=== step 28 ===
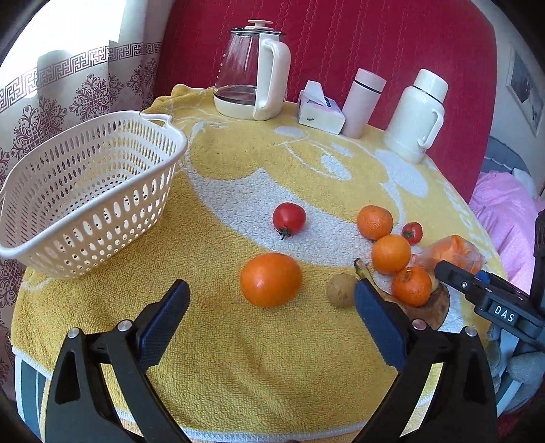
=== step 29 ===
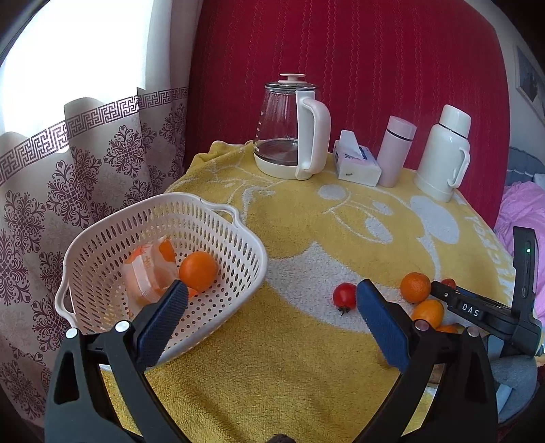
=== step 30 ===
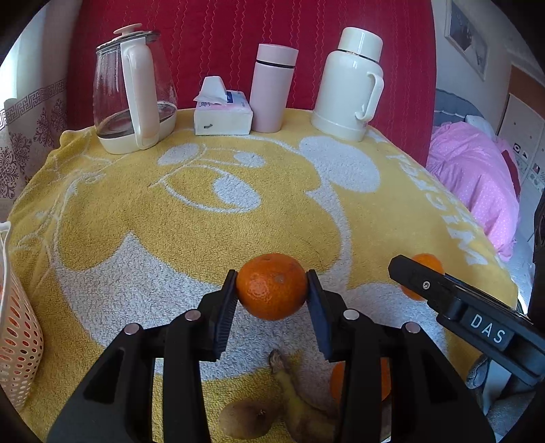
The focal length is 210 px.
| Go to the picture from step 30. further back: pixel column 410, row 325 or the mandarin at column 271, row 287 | mandarin at column 271, row 287 |
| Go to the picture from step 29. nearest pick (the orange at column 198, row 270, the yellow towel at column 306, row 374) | yellow towel |
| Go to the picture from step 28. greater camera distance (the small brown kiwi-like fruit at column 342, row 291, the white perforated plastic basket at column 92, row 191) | white perforated plastic basket |
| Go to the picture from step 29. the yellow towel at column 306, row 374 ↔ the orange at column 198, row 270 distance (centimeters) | 13.9 |
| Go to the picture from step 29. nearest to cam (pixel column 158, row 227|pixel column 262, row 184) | pixel column 158, row 227 |
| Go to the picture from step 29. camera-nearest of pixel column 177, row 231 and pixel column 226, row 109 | pixel column 177, row 231 |
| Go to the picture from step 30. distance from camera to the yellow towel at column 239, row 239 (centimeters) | 17.8 |
